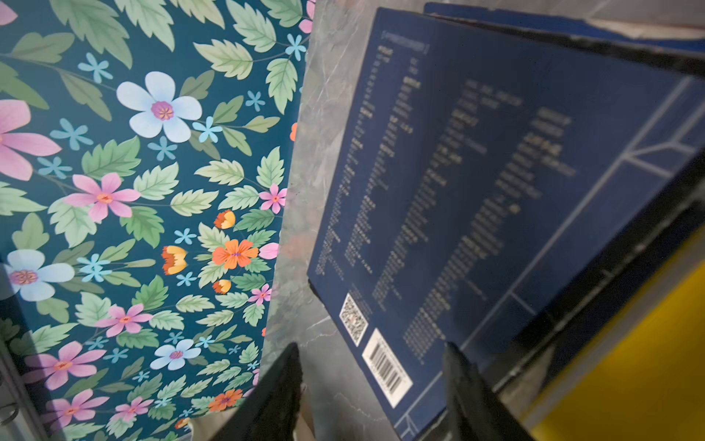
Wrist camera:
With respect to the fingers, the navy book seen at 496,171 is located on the right.
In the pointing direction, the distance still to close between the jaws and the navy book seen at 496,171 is 0.031 meters.
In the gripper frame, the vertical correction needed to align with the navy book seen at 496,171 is 0.059 meters up.
